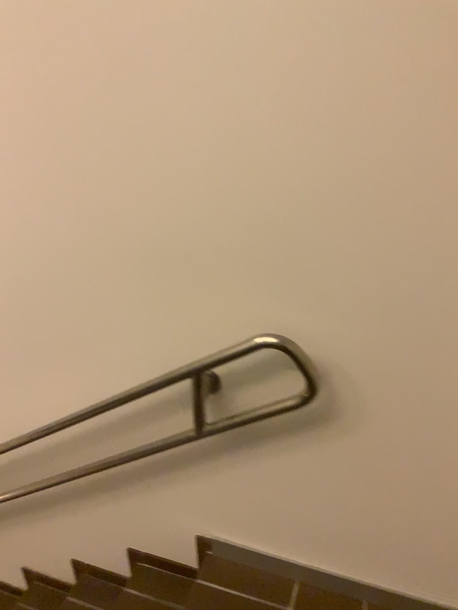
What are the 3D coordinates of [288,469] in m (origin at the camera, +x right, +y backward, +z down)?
(0.17, -1.39, 0.47)

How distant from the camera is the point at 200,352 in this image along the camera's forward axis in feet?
4.29

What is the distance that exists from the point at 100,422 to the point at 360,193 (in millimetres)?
1062

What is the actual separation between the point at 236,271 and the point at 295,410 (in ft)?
1.30

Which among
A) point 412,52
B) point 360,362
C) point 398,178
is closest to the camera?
point 412,52

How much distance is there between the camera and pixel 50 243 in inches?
51.5

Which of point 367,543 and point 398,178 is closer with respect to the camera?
point 398,178

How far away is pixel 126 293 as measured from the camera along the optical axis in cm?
130

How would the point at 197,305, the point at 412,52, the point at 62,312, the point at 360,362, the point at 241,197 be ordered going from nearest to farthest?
the point at 412,52 → the point at 241,197 → the point at 360,362 → the point at 197,305 → the point at 62,312

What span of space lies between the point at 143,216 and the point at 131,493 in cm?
100

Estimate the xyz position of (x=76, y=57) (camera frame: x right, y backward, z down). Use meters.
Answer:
(-0.31, -1.05, -0.50)

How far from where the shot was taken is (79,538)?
1.93 meters

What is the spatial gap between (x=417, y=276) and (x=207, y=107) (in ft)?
1.76

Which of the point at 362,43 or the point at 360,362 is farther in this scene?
the point at 360,362

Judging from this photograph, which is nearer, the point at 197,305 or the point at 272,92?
the point at 272,92

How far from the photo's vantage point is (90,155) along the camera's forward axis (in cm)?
115

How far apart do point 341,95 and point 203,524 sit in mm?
1346

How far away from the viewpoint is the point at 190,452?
150 centimetres

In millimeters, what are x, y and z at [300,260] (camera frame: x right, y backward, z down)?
(155, -1090, -83)

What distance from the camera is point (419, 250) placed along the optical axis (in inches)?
39.1

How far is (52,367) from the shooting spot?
5.04 feet

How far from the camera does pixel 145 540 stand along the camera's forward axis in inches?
70.7

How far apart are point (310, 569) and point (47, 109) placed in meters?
1.45
